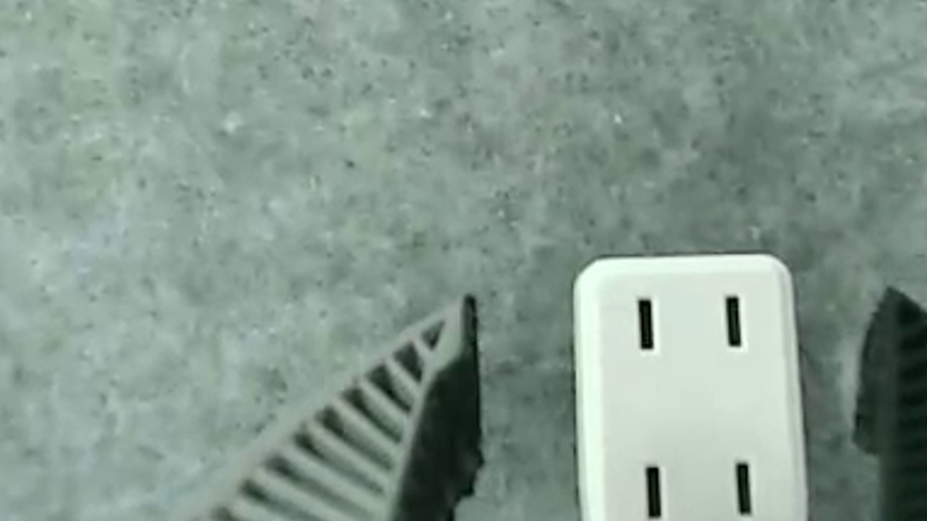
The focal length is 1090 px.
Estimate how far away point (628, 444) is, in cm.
14.5
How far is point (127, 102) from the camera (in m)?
0.170
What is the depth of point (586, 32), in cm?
17.9
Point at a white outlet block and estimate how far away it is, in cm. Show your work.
Location: (688, 442)
Edge pixels: (579, 475), (804, 468)
Span in pixels = √((804 − 579)² + (475 − 468)²) = 225 px
True span ≈ 3.0 cm
Depth = focal length × true span / span in pixels = 1090 × 3.0 / 225 = 14.5 cm
